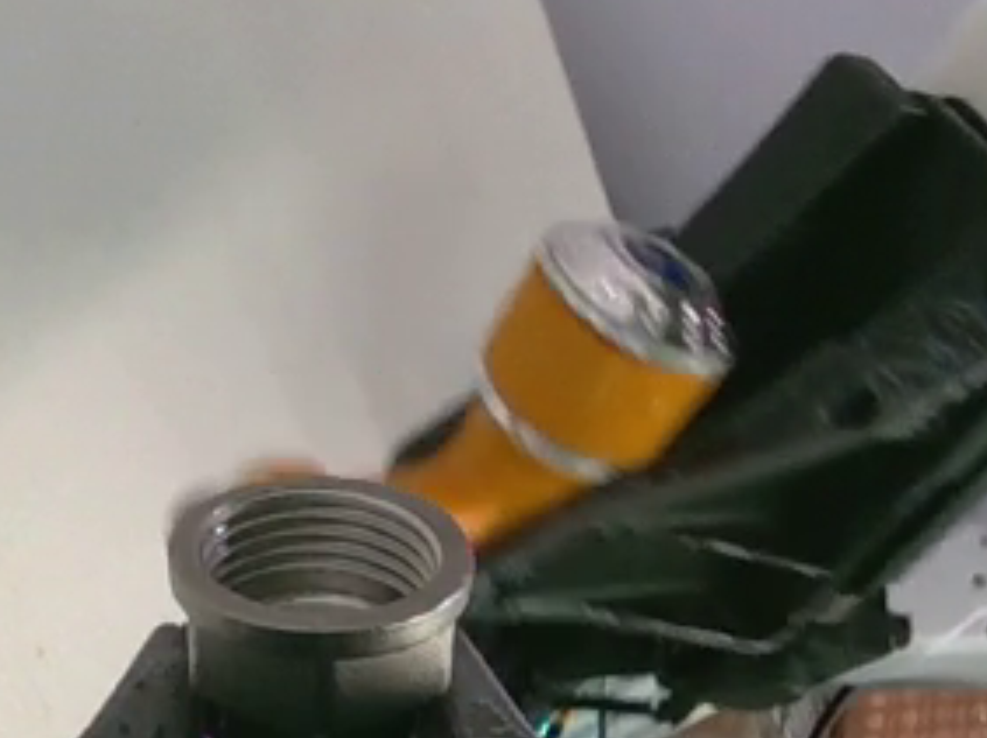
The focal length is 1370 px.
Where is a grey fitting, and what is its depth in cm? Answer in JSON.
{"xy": [344, 547], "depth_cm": 12.4}
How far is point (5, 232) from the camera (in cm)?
36.8
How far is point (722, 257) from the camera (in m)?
0.27
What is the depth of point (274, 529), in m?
0.12
